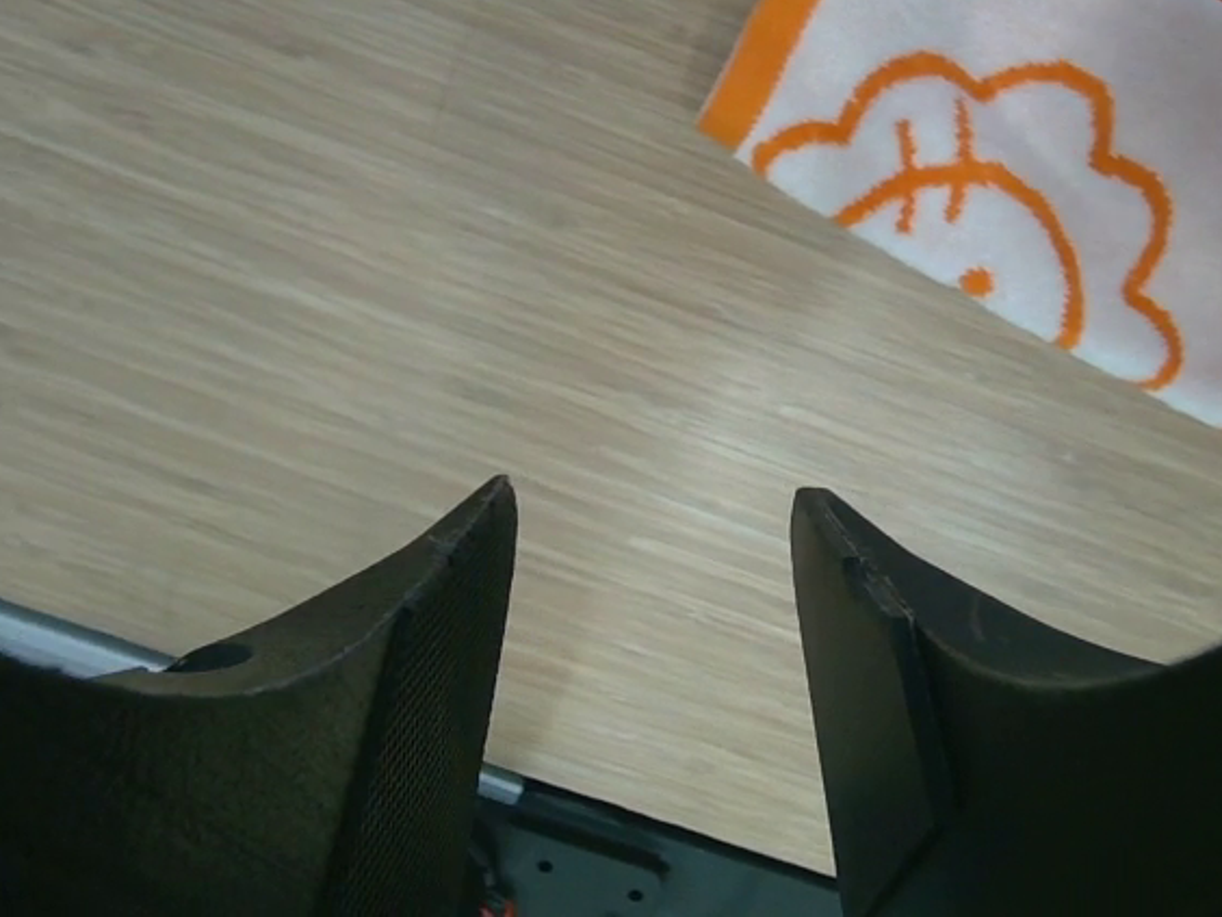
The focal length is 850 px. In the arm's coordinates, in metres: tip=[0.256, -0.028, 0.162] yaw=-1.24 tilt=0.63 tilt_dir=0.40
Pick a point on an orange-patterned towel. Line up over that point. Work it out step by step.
Orange-patterned towel: at (1071, 92)
Going straight down, the gripper lands at: (686, 348)
Offset right in the picture ≈ 0.120 m
Offset up in the picture ≈ 0.084 m
Picture right, in the arm's axes = (cos(yaw), sin(yaw)) = (cos(-1.24), sin(-1.24)) = (0.325, -0.946)
Picture up, in the arm's axes = (-sin(yaw), cos(yaw)) = (0.946, 0.325)
Move = offset right * picture right + offset up * picture up = 0.120 * (0.325, -0.946) + 0.084 * (0.946, 0.325) = (0.118, -0.086) m
New position = tip + move = (0.256, -0.028) + (0.118, -0.086) = (0.374, -0.114) m
Length of the move = sqrt(0.118^2 + (-0.086)^2) = 0.146 m
Already lined up (within 0.02 m)? 0.146 >= 0.02, so no
